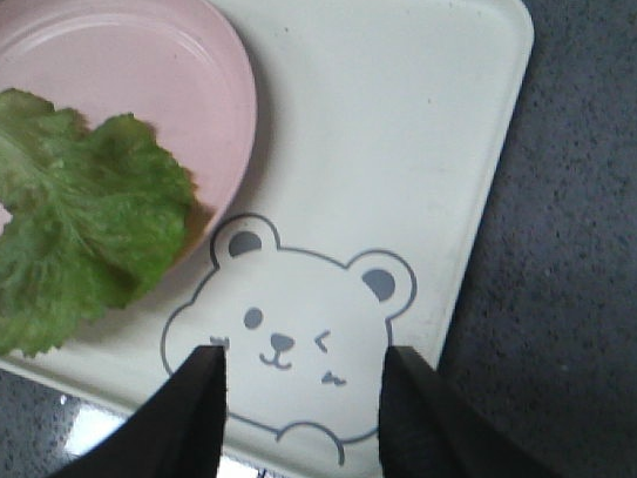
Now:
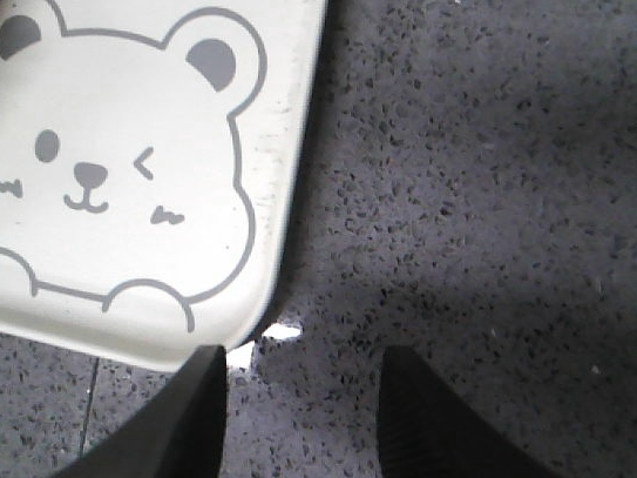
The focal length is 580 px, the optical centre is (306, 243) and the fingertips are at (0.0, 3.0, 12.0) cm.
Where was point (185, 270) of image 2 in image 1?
[342, 420]
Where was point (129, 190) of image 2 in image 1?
[308, 357]
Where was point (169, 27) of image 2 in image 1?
[352, 257]
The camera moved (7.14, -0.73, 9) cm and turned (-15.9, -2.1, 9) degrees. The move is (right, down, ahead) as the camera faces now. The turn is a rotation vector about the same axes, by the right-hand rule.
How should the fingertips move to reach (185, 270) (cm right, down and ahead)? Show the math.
Match in image 1: (342, 420)
Lens distortion: small
With the camera's turn undone = (342, 420) rotated by (15.9, 2.1, -9) degrees = (375, 246)
Disparity in x = 375 - 185 = 190 px
Pixels from centre = 375 - 306 = 69 px
Depth = (focal length * move right - pixels from centre * move ahead) / disparity = (580 * 7.14 - 69 * 9) / 190 = (4141.2 - 621) / 190 = 3520.2 / 190 = 18.5 cm
Right of the camera = (x - centre x) * depth / focal length = (185 - 306) * 18.5 / 580 = -3.9 cm
Down from the camera = (y - centre y) * depth / focal length = (270 - 243) * 18.5 / 580 = 0.9 cm
Offset = (right, down, depth) - fingertips = (-3.9, 0.9, 18.5) - (0.0, 3.0, 12.0) = (-3.9, -2.1, 6.5) cm
Between the fingers? no
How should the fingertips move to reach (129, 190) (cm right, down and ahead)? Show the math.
Match in image 1: (308, 357)
Lens distortion: small
With the camera's turn undone = (308, 357) rotated by (15.9, 2.1, -9) degrees = (334, 192)
Disparity in x = 334 - 129 = 205 px
Pixels from centre = 334 - 306 = 28 px
Depth = (focal length * move right - pixels from centre * move ahead) / disparity = (580 * 7.14 - 28 * 9) / 205 = (4141.2 - 252) / 205 = 3889.2 / 205 = 19.0 cm
Right of the camera = (x - centre x) * depth / focal length = (129 - 306) * 19.0 / 580 = -5.8 cm
Down from the camera = (y - centre y) * depth / focal length = (190 - 243) * 19.0 / 580 = -1.7 cm
Offset = (right, down, depth) - fingertips = (-5.8, -1.7, 19.0) - (0.0, 3.0, 12.0) = (-5.8, -4.7, 7.0) cm
Between the fingers? no
